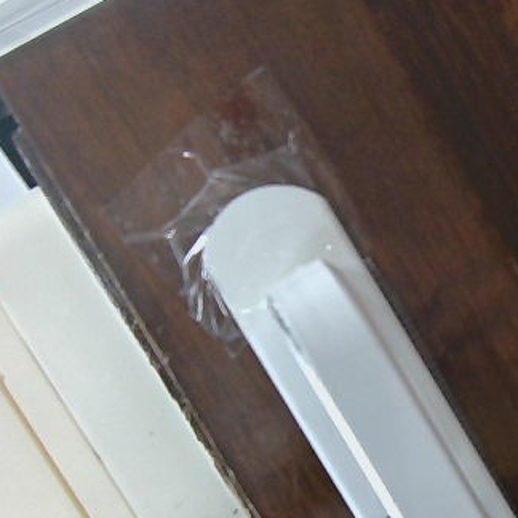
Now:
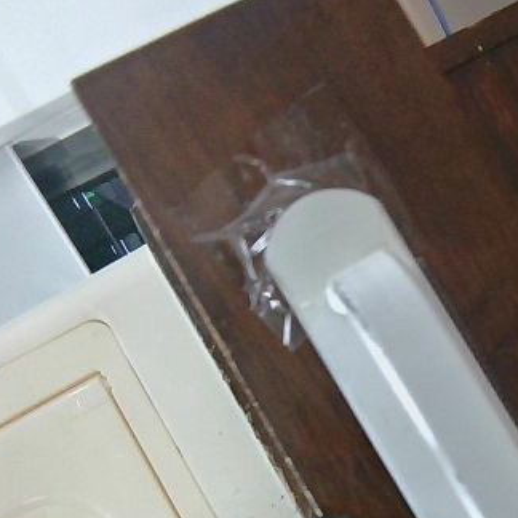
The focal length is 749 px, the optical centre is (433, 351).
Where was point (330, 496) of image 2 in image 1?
moved
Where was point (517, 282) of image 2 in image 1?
moved
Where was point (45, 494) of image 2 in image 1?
out of view
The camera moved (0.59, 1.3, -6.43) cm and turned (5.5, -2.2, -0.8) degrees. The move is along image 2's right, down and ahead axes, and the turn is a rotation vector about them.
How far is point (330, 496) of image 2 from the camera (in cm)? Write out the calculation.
In image 1: it moved, so can't triangulate
Estimated depth: about 17.5 cm
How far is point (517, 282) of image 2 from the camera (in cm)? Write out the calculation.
In image 1: it moved, so can't triangulate
Estimated depth: about 19.3 cm
